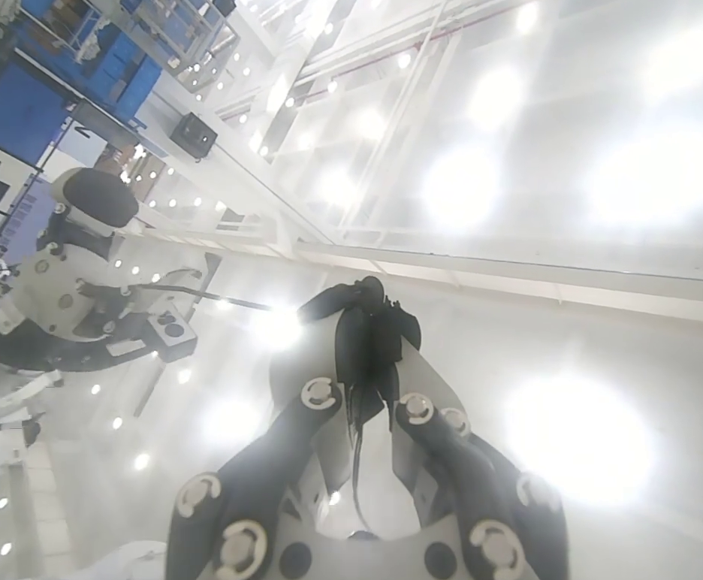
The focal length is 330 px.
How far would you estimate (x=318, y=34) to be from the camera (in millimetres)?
6207

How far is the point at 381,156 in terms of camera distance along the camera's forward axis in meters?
4.335

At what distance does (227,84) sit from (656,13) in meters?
6.083

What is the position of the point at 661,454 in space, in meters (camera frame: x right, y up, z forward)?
(1.757, -0.936, 1.683)

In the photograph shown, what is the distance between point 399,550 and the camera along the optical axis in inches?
2.36

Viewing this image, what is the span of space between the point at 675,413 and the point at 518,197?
2.066 meters

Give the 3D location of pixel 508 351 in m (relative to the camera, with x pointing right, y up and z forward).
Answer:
(1.275, -0.504, 2.564)

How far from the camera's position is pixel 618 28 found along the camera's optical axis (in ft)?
10.446

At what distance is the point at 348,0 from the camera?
20.699 feet

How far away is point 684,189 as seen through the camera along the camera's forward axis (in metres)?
2.041

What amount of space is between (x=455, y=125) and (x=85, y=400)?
768.3 centimetres

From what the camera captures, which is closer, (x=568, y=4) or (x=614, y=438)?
(x=614, y=438)

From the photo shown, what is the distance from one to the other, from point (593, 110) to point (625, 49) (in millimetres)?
628

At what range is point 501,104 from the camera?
3609mm

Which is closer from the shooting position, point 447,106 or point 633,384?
point 633,384

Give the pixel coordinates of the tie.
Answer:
(357,470)

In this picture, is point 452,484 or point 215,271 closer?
point 452,484

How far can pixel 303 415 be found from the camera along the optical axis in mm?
90
